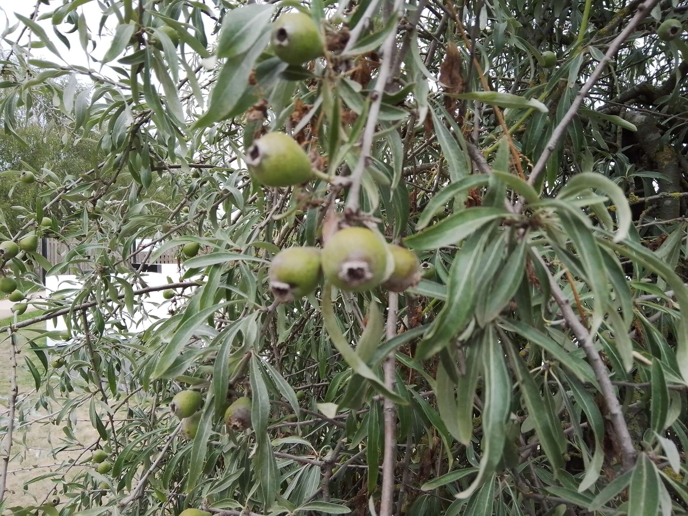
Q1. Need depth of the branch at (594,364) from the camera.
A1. 10.5 in.

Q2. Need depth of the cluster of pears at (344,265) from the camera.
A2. 8.2 in.

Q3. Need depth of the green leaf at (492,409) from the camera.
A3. 9.5 in.

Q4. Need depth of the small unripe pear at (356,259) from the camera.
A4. 8.2 in.

